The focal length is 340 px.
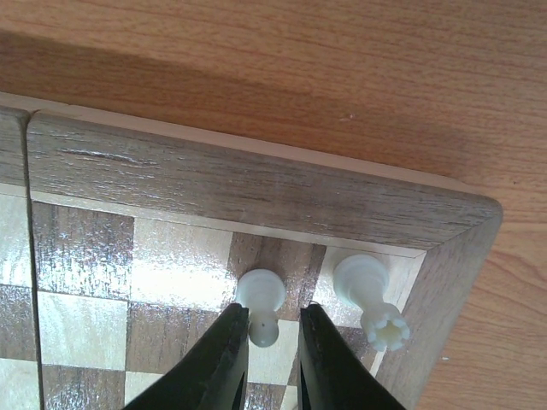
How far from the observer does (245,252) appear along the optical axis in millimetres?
104

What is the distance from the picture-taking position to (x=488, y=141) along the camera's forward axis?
0.12 meters

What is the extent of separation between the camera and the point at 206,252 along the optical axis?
104 millimetres

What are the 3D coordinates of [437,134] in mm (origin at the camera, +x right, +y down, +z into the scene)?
(59, -25, 120)

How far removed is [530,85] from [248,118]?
9.9 cm

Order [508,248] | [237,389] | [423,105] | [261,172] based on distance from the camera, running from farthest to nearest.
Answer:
[508,248] > [423,105] > [261,172] > [237,389]

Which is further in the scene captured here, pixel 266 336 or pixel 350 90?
pixel 350 90

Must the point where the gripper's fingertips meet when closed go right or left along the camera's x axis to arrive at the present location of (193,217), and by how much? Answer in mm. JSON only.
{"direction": "left", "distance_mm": 25}

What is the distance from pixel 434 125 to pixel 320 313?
8.1cm

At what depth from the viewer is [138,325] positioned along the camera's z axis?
0.11m

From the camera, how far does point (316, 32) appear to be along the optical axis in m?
0.11

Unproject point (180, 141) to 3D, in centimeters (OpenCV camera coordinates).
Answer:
(-2.6, -1.7, 9.2)

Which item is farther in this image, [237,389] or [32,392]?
[32,392]

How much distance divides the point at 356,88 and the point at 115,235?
9.1 cm

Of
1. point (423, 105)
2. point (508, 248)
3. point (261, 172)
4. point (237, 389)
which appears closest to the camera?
point (237, 389)

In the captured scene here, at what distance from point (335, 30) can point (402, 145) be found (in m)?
0.05

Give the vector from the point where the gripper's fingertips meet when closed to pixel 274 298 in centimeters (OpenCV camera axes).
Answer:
(-0.1, -0.6, 0.4)

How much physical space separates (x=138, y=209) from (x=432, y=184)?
3.50 inches

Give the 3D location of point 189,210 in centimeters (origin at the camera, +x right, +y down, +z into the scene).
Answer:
(-2.5, 0.2, 9.8)

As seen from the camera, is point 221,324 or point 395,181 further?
point 395,181

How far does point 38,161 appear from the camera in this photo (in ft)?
0.30

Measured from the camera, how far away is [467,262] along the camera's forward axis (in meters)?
0.11

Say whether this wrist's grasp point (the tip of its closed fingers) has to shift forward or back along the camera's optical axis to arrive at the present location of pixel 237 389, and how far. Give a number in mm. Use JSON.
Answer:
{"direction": "back", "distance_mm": 25}

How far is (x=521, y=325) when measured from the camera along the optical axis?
0.509 ft

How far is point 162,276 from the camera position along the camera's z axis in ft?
0.35

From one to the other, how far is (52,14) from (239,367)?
114mm

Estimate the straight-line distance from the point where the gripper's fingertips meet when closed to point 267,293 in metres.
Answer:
0.009
